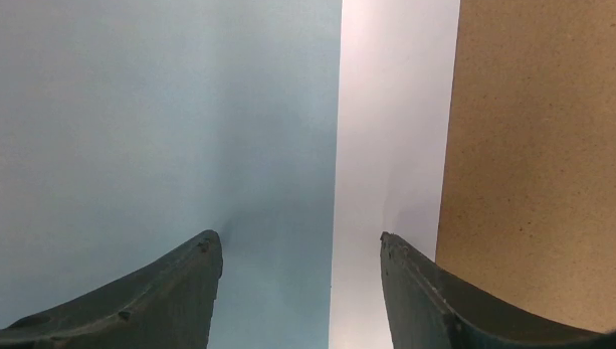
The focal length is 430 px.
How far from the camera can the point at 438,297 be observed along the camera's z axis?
0.283ft

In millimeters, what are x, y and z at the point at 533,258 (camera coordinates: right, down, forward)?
(73, 27, 136)

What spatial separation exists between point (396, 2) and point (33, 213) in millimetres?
185

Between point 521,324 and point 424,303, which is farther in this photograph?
point 424,303

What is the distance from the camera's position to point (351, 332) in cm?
16.1

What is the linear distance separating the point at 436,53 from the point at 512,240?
0.065 m

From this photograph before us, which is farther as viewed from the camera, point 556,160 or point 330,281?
point 330,281

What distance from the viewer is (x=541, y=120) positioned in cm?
12.9

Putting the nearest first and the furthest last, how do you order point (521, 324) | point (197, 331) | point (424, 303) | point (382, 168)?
point (521, 324), point (424, 303), point (197, 331), point (382, 168)

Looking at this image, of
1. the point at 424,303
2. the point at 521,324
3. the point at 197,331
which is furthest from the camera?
the point at 197,331

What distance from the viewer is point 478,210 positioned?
5.47 inches

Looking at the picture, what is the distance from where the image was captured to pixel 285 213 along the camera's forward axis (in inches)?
6.36

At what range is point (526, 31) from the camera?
0.413 feet

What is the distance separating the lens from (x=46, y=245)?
0.205 meters

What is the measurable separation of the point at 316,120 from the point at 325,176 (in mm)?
20

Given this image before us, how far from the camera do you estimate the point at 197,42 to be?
0.528 feet

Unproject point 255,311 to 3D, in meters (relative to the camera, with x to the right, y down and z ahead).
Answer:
(-0.021, 0.056, 0.175)

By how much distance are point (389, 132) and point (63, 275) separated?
0.168 metres

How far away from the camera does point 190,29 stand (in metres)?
0.161

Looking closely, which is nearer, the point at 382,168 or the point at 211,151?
the point at 382,168

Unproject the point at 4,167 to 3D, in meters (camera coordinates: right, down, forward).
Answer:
(-0.140, -0.003, 0.202)

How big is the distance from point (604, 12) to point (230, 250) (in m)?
0.147

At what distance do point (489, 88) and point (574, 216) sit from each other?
4.8 centimetres
